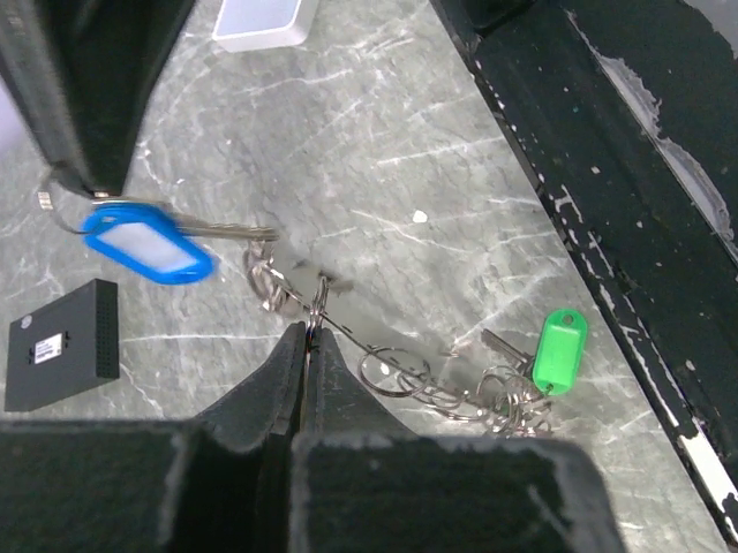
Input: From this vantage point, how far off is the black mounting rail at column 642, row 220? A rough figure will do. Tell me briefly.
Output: 28 cm or so.
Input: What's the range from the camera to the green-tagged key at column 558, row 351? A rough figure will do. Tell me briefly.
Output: Looks like 27 cm.
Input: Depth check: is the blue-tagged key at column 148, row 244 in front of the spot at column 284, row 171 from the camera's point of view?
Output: Yes.
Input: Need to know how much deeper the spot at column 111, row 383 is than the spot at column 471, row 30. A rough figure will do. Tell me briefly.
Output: 10 cm farther.
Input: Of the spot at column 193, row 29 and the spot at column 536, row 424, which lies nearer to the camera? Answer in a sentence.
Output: The spot at column 536, row 424 is closer to the camera.
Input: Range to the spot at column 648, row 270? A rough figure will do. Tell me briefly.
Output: 28 cm or so.
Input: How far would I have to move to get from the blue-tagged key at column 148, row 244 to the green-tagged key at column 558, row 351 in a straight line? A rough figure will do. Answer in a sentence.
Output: My estimate is 22 cm.
